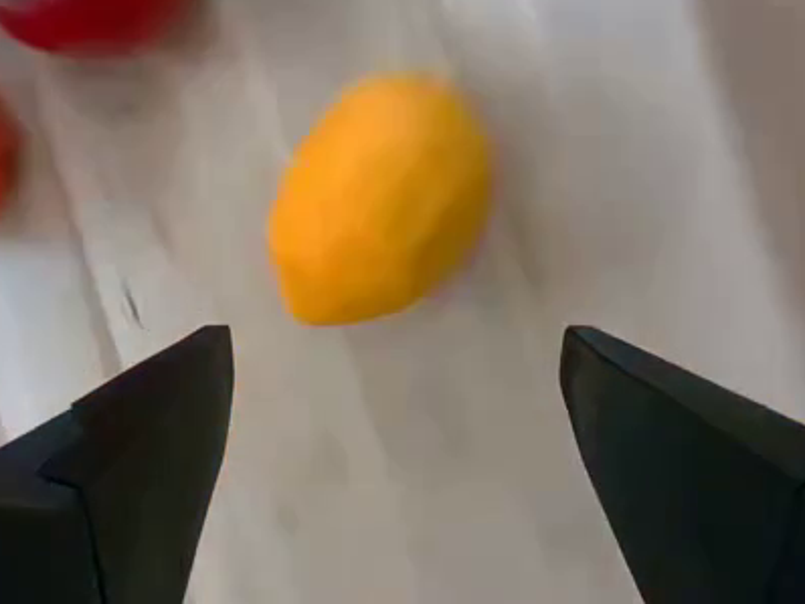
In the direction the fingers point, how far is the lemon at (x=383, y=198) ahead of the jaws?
0.069 m
